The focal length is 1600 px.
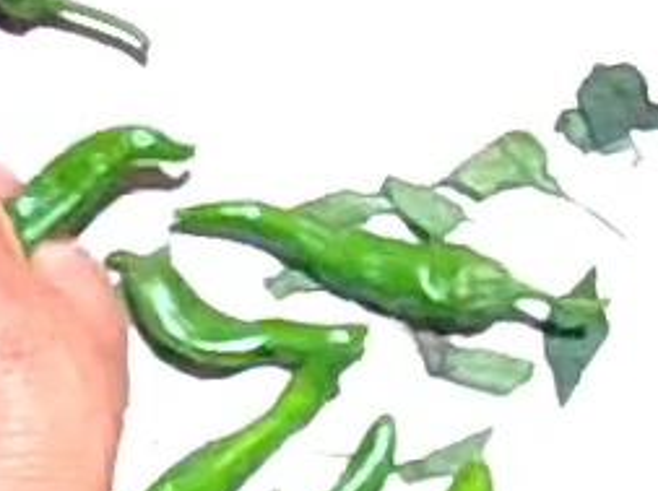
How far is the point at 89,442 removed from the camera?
395 millimetres

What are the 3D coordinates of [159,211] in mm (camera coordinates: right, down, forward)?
(-54, -11, 510)

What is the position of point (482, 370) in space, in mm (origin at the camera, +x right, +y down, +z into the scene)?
(48, 39, 499)

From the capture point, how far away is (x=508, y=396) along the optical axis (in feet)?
1.64

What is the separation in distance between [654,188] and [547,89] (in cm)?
4.5

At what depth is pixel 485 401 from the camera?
500mm

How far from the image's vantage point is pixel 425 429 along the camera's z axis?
1.637 ft

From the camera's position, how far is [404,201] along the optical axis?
50.5 cm

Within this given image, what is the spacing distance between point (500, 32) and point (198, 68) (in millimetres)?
97

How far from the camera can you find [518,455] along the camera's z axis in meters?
0.50

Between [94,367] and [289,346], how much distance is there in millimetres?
86

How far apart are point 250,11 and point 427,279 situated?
10.8cm

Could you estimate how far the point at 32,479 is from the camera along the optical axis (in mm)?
381

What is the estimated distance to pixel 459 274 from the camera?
48.6cm

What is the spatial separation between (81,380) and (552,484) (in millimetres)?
168

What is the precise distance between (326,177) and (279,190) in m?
0.01

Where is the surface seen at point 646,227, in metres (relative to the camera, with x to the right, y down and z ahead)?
(0.098, -0.005, 0.504)

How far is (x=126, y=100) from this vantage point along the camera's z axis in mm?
513
